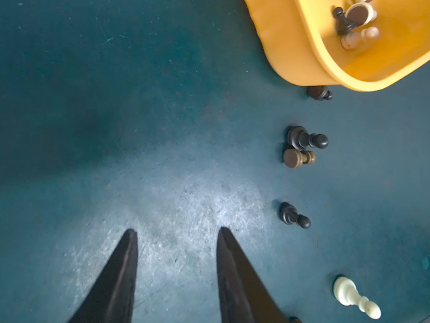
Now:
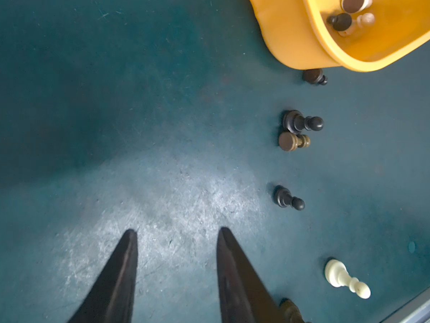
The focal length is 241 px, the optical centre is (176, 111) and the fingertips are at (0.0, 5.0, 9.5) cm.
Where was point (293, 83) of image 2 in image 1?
[297, 98]
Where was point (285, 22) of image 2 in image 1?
[285, 41]
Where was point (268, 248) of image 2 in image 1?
[274, 266]
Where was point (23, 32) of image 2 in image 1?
[32, 59]
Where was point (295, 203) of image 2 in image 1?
[301, 222]
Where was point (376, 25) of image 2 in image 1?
[380, 39]
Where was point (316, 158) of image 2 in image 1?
[322, 173]
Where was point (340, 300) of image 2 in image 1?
[349, 319]
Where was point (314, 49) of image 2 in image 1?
[315, 67]
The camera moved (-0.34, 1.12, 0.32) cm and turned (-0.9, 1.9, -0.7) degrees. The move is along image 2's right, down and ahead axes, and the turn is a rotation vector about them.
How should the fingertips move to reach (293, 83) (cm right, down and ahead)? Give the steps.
Match in image 1: (297, 98)
Lens distortion: small, but non-square pixels can throw off triangulation
Estimated depth ~ 22.0 cm
Right of the camera ~ 10.7 cm
Down from the camera ~ -2.4 cm
Offset = (right, down, depth) - fingertips = (10.7, -2.4, 22.0) - (0.0, 5.0, 9.5) = (10.7, -7.4, 12.5) cm
If I closed now, would that point be between the fingertips? no
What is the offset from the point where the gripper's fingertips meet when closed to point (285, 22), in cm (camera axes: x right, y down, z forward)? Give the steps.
Match in image 1: (285, 41)
Lens distortion: small
Without the rotation = (285, 41) rotated by (0.9, -1.9, 0.7) degrees = (277, 39)
Disparity in y = 39 - 22 = 17 px
Pixels from centre = 39 - 111 = -72 px
Depth = (focal length * move down - pixels from centre * move ahead) / disparity = (241 * 1.12 - (-72) * 0.32) / 17 = (269.92 - (-23.04)) / 17 = 292.96 / 17 = 17.2 cm
Right of the camera ~ 7.8 cm
Down from the camera ~ -5.9 cm
Offset = (right, down, depth) - fingertips = (7.8, -5.9, 17.2) - (0.0, 5.0, 9.5) = (7.8, -10.9, 7.7) cm
If I closed now, would that point be between the fingertips? no
